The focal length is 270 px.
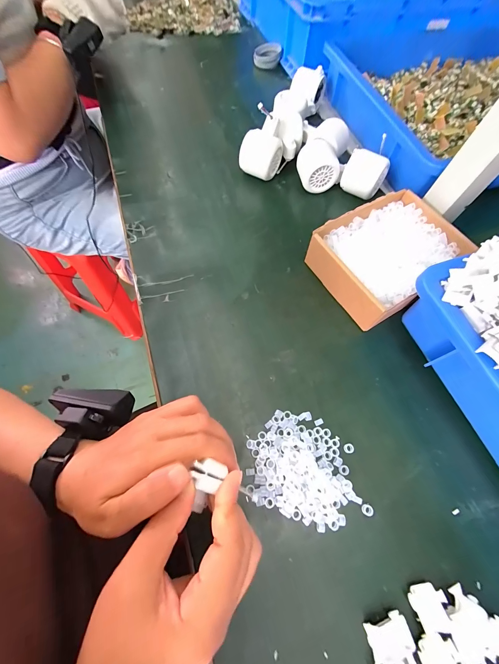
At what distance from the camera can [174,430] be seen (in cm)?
20.2

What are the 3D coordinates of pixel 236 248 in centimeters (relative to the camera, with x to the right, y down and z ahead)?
(-1.8, -11.7, 37.2)

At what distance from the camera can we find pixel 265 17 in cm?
64.2

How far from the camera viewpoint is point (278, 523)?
24.4 centimetres

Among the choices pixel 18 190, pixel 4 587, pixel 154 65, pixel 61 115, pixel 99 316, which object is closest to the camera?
pixel 4 587

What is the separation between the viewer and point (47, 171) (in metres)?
0.545

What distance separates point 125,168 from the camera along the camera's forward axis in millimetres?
434

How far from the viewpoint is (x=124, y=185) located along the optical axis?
16.39 inches

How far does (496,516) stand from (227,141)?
2.111 ft

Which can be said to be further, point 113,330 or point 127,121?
point 113,330

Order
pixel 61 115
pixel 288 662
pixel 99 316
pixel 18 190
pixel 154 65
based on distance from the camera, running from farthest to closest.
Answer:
1. pixel 99 316
2. pixel 154 65
3. pixel 18 190
4. pixel 61 115
5. pixel 288 662

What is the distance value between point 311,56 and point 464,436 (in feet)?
2.350

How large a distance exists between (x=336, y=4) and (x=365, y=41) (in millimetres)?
98

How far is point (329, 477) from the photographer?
0.255 metres

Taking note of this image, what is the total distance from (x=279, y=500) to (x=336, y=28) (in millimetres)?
775

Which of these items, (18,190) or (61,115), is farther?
(18,190)

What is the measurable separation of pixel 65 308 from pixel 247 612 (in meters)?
1.230

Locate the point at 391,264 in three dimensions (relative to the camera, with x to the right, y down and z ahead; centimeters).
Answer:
(18.0, -8.6, 33.8)

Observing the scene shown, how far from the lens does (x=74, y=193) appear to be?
0.592 m

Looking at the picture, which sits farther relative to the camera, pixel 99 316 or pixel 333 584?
pixel 99 316

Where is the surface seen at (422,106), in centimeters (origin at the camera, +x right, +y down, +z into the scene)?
(31.6, -41.4, 48.7)

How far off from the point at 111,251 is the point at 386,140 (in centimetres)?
59.7

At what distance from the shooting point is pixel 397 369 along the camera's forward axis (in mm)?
316
